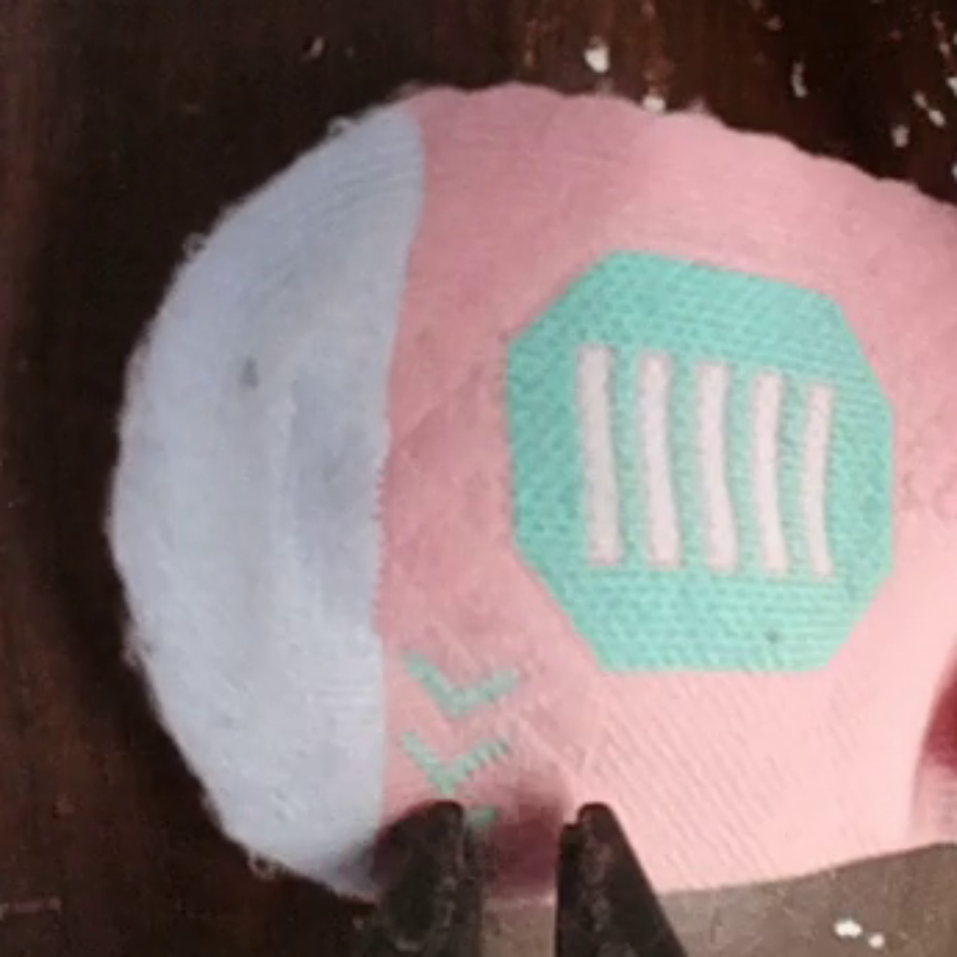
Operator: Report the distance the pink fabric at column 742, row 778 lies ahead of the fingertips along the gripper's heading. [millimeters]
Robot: 7
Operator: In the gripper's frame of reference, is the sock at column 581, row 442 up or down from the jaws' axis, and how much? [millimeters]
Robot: up by 42
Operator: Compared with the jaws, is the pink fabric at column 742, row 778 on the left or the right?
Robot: right
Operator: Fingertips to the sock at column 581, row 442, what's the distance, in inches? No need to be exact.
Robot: 2
